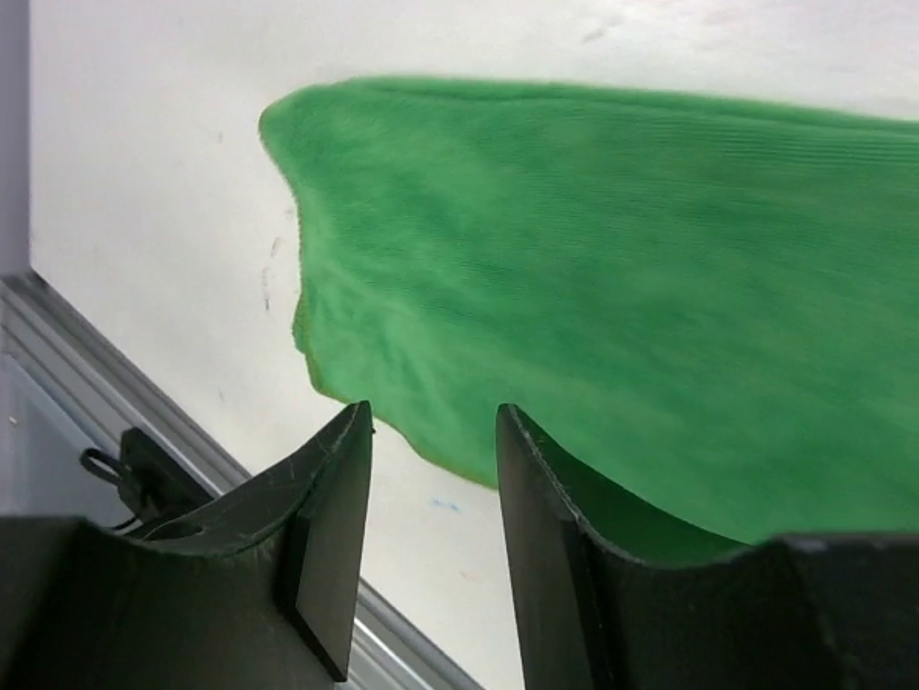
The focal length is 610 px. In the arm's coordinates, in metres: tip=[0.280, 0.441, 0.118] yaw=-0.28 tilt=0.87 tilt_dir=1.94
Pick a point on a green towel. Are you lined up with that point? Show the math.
Green towel: pixel (678, 274)
Where the gripper would land if lowered straight down: (575, 351)
Gap right in the image ≈ 0.034 m
Gap up in the image ≈ 0.031 m
Image right, in the arm's axes = (cos(yaw), sin(yaw)) = (cos(-0.28), sin(-0.28)) = (0.961, -0.276)
Image up, in the arm's axes = (-sin(yaw), cos(yaw)) = (0.276, 0.961)
Move = gap right × image right + gap up × image up = 0.034 × (0.961, -0.276) + 0.031 × (0.276, 0.961) = (0.041, 0.020) m
Target = tip + move = (0.280, 0.441) + (0.041, 0.020) = (0.321, 0.461) m
Distance to move = √(0.041² + 0.020²) = 0.046 m
Lined up (within 0.02 m)? 0.046 ≥ 0.02, so no
